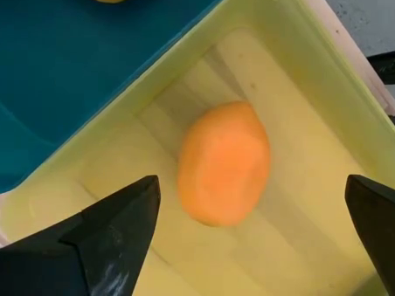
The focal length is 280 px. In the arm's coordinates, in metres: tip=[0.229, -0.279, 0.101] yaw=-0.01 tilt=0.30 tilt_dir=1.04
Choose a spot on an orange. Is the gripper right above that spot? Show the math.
Orange: at (224, 163)
Spot straight below the gripper: (236, 168)
Gap right in the image ≈ -0.006 m
Gap up in the image ≈ 0.003 m
Image right, in the arm's axes = (cos(yaw), sin(yaw)) = (cos(-0.01), sin(-0.01)) = (1.000, -0.010)
Image up, in the arm's axes = (-sin(yaw), cos(yaw)) = (0.010, 1.000)
Move = gap right × image right + gap up × image up = -0.006 × (1.000, -0.010) + 0.003 × (0.010, 1.000) = (-0.006, 0.003) m
New position = tip + move = (0.229, -0.279) + (-0.006, 0.003) = (0.223, -0.276) m
Distance to move = √((-0.006)² + 0.003²) = 0.007 m
Lined up (within 0.02 m)? 0.007 < 0.02, so yes
